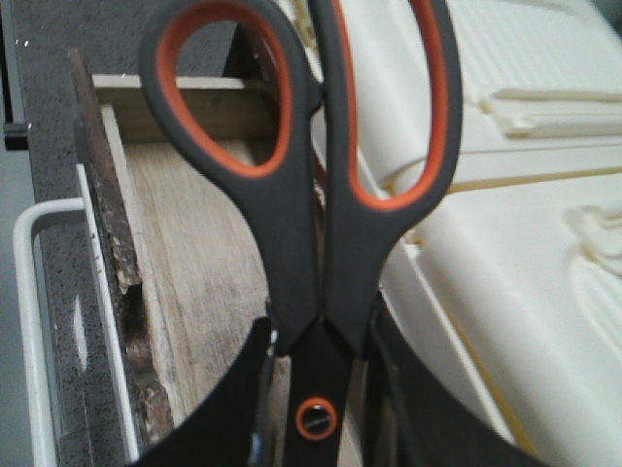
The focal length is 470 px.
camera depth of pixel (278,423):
12 centimetres
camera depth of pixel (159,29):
10 centimetres
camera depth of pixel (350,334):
11 centimetres
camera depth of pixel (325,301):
11 centimetres
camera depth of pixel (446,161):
11 centimetres
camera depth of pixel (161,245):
27 centimetres
